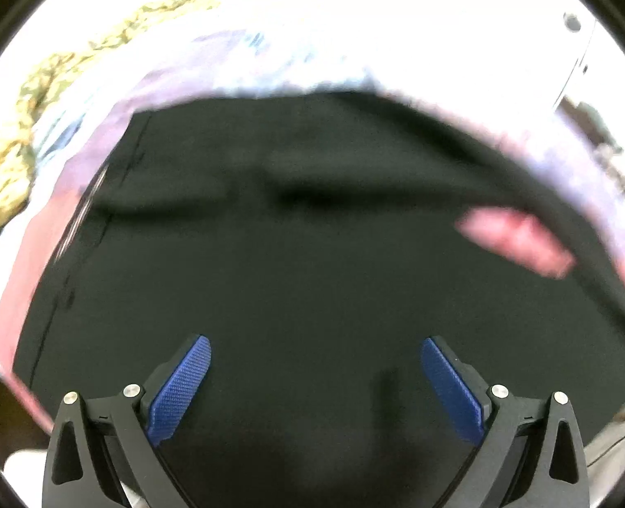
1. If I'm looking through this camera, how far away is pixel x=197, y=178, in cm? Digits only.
17.1
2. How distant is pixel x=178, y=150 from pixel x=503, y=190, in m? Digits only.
0.308
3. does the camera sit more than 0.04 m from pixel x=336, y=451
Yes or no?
Yes.
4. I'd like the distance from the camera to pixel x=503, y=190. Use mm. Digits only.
195
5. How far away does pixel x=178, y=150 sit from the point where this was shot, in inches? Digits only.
7.4
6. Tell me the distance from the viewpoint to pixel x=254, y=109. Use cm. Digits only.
23.9
